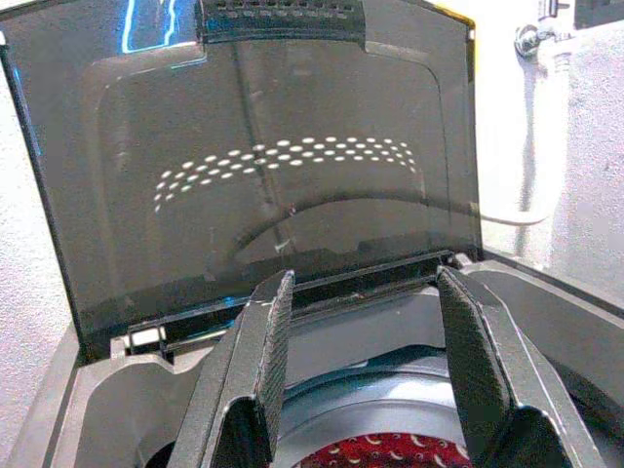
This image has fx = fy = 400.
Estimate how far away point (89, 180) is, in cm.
31.8
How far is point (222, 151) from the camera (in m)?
0.36
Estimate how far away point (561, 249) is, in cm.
77.1
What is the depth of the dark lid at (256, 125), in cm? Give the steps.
True size ≈ 43.1 cm
Opposite edges: (40, 180), (471, 72)
Size in the image = √((471 − 40)² + (180 − 72)²) = 444 px
Distance from the camera = focal length × true size ÷ size in the image = 400 × 43.1 ÷ 444 = 38.8 cm
